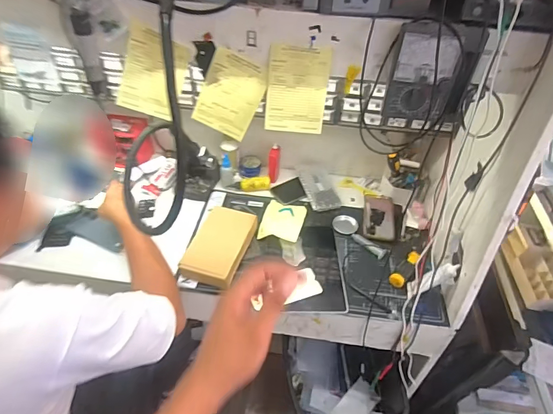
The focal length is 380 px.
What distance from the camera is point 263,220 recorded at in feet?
3.242

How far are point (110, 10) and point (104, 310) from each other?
488 mm

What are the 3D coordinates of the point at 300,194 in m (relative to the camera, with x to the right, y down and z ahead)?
(0.069, -0.037, 1.098)

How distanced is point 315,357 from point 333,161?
60.4cm

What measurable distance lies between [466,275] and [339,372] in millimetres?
555

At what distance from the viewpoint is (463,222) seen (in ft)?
2.543

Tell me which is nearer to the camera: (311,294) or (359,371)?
(311,294)

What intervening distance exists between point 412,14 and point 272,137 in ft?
1.931

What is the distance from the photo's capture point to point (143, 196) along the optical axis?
40.03 inches

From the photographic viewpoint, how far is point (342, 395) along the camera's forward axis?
107.9 cm

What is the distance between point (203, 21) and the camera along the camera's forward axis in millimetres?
621

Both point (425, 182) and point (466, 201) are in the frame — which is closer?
point (466, 201)

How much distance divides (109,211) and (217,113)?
0.338 m

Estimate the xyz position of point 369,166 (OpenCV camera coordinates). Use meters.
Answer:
(0.271, -0.119, 1.108)

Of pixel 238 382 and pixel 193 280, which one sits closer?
pixel 238 382

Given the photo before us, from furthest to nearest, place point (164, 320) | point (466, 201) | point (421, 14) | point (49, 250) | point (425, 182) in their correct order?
point (425, 182)
point (49, 250)
point (466, 201)
point (164, 320)
point (421, 14)

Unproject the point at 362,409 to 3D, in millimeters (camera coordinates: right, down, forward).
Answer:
(241, 569, 1059)

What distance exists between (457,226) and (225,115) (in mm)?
528

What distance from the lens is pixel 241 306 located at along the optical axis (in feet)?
1.236

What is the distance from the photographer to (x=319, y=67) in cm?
64.8

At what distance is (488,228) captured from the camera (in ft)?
2.290

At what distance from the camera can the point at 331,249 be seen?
923 mm

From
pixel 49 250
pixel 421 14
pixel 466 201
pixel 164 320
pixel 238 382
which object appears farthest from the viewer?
pixel 49 250
